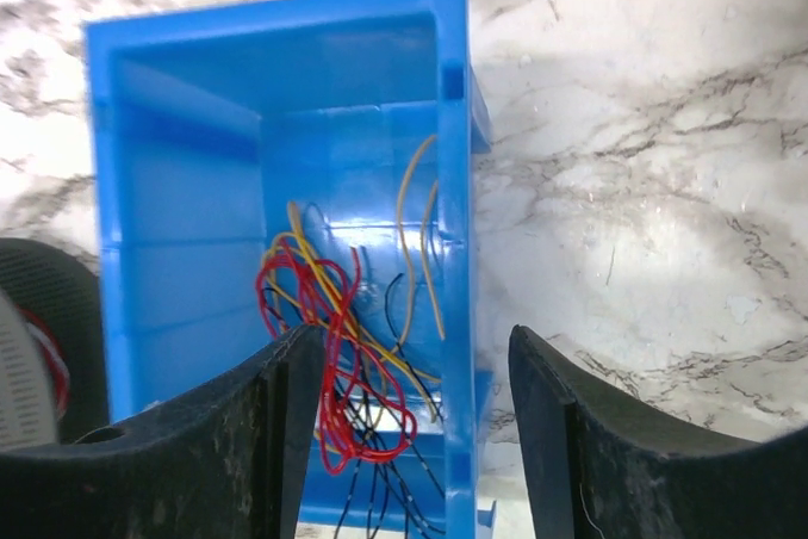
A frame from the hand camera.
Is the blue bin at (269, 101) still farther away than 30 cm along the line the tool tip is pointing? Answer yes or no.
No.
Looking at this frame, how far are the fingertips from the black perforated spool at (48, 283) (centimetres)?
30.5
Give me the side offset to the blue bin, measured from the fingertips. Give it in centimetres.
left: 8.2
